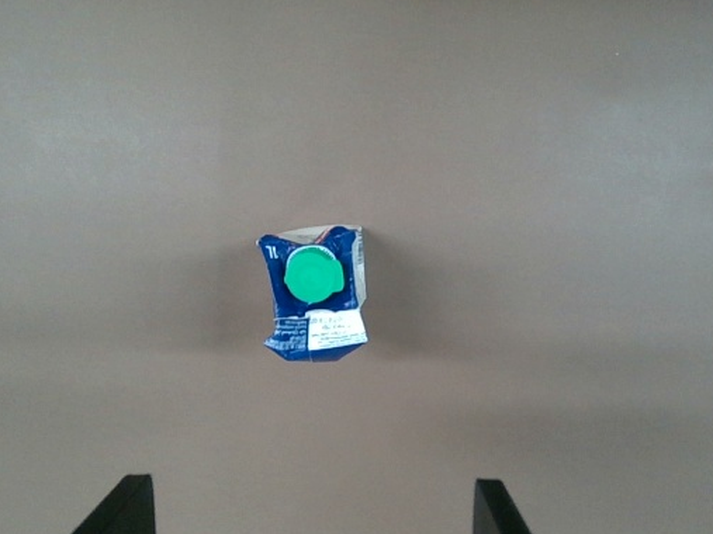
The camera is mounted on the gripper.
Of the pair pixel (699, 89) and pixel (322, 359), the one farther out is pixel (699, 89).
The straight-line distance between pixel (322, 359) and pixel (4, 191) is 0.38 m.
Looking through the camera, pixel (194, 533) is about 0.54 m away.
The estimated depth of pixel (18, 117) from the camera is 0.50 m.
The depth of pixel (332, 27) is 0.50 m.
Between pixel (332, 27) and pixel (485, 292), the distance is 0.28 m.
